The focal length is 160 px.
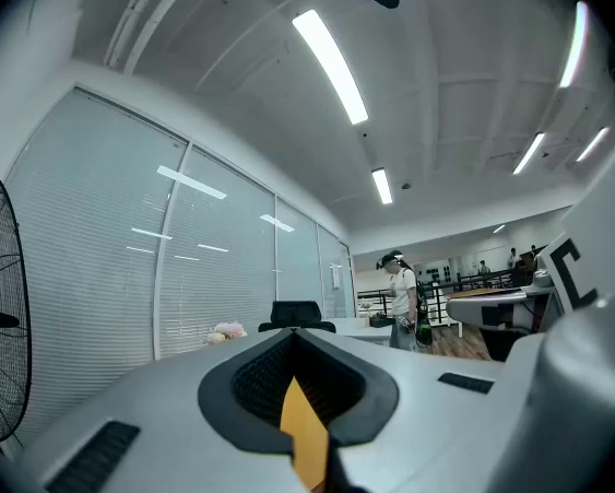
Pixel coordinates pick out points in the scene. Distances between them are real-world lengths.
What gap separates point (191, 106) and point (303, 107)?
1603mm

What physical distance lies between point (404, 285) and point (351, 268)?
2.878 metres

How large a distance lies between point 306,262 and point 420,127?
3.395 meters

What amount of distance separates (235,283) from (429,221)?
196.81 inches

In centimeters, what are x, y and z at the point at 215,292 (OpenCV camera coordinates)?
(-68.4, 34.6, 110.7)

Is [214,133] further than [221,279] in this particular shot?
Yes

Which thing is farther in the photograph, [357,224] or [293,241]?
[357,224]

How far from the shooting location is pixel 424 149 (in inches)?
117.24

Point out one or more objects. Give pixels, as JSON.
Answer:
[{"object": "table", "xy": [302, 432]}]

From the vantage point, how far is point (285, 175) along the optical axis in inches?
94.14

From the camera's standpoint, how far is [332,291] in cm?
312.8

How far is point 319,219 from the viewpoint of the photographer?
320.7 centimetres

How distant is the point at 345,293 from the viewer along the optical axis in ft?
12.711

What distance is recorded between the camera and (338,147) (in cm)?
282.2

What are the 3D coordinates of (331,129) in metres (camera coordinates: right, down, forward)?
(0.430, -1.987, 2.462)

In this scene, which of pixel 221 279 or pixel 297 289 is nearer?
pixel 221 279

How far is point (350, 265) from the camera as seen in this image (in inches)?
185.72

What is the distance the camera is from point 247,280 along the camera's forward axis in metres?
1.402
